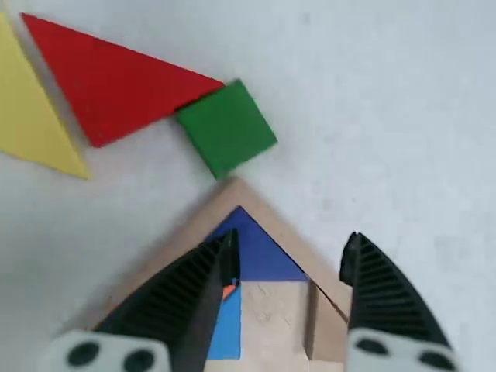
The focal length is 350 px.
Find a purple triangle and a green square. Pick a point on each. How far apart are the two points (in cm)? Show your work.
Purple triangle: pixel (260, 251), depth ≈ 17.0 cm
Green square: pixel (226, 128), depth ≈ 16.6 cm
Offset across the image ≈ 6.1 cm
Depth offset = 17.0 - 16.6 = 0.4 cm
Straight-line distance = sqrt(offset across the image^2 + depth offset^2) = sqrt(6.1^2 + 0.4^2) = 6.1 cm
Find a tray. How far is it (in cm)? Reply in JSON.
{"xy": [273, 221], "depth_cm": 17.1}
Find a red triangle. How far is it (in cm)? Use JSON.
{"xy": [109, 81], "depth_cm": 16.3}
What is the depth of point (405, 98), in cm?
18.5
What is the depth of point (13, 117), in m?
0.160
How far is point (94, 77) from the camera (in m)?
0.163
